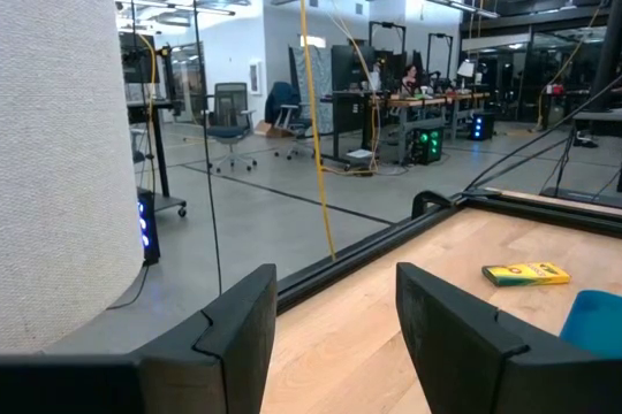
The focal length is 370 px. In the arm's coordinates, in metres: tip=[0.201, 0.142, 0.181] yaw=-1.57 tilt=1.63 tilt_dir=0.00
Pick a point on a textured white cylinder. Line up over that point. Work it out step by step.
Textured white cylinder: at (21, 173)
Going straight down, the gripper lands: below the picture
Gap right in the picture ~ -0.103 m
Gap up in the picture ~ 0.024 m
Picture right, in the arm's axes = (cos(yaw), sin(yaw)) = (cos(-1.57), sin(-1.57)) = (0.001, -1.000)
Picture up, in the arm's axes = (-sin(yaw), cos(yaw)) = (1.000, 0.001)
Move = gap right * picture right + gap up * picture up = -0.103 * (0.001, -1.000) + 0.024 * (1.000, 0.001) = (0.024, 0.103) m
Target = tip + move = (0.201, 0.142) + (0.024, 0.103) = (0.225, 0.245) m
Length of the move = sqrt(0.024**2 + 0.103**2) = 0.106 m
Lined up already (within 0.02 m)? 0.106 >= 0.02, so no
